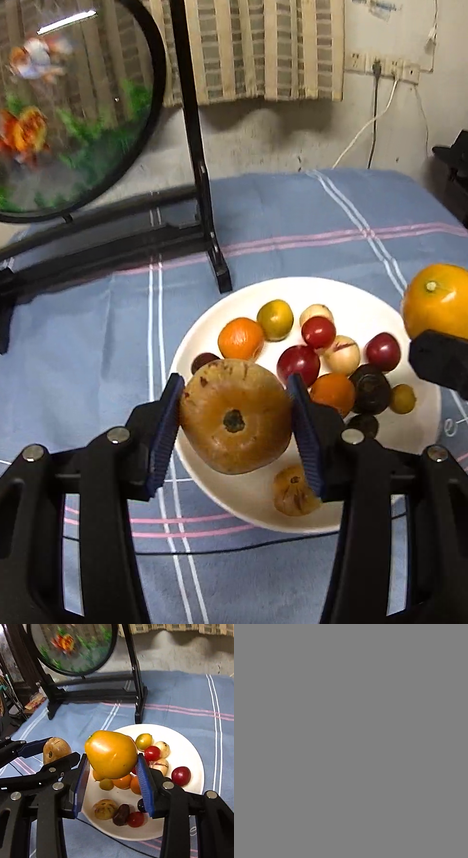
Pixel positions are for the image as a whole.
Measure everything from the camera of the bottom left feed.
the big yellow-orange fruit at x=111, y=754 aperture needed:
1.5 in.
true distance the plate at x=193, y=755 to the big yellow-orange fruit at x=111, y=754:
9.2 in.
farther from lens, the big yellow-orange fruit at x=111, y=754 or the brown fruit at x=57, y=749:
The brown fruit.
